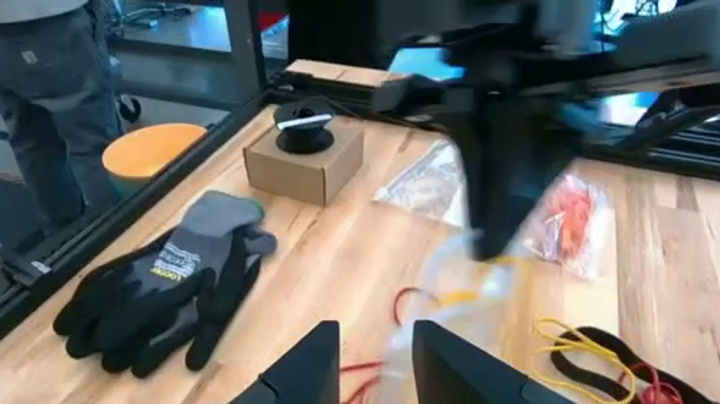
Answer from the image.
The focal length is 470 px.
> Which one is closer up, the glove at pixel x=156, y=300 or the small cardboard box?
The glove.
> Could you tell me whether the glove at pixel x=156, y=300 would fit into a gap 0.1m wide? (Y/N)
N
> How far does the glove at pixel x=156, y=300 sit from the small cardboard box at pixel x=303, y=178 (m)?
That's roughly 0.210m.
